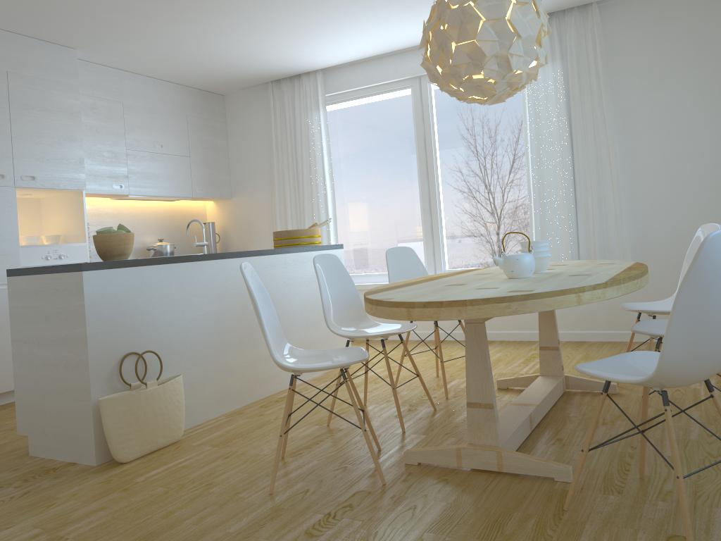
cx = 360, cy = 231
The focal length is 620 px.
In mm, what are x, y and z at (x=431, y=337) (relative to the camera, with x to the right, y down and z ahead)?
(655, 986, 5767)

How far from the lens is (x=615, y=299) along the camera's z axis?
4.99 m

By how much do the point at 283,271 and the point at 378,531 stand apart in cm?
244

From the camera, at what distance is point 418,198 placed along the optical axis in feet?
19.4

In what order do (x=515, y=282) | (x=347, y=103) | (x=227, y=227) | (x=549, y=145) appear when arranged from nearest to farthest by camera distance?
(x=515, y=282)
(x=549, y=145)
(x=347, y=103)
(x=227, y=227)

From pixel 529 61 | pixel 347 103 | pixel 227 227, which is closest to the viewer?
pixel 529 61

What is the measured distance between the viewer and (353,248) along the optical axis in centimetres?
627

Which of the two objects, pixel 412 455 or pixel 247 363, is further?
pixel 247 363

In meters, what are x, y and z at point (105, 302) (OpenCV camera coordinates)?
(-1.24, 0.35, 3.03)

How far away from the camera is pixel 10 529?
7.45 feet

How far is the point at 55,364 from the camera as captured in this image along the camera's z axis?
3.04 meters

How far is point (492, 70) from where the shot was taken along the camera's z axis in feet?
9.53

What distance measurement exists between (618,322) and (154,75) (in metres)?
4.71

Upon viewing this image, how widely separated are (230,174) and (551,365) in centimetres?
442

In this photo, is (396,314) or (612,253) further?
(612,253)

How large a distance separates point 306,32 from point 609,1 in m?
2.44

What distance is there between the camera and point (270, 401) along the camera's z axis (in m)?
3.89

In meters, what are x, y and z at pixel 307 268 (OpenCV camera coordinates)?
(-0.39, 0.27, 4.55)

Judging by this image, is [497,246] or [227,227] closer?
[497,246]

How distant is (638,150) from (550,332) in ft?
6.88

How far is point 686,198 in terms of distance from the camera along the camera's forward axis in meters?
4.73

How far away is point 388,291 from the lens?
8.72 ft

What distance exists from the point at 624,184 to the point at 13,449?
4.53m
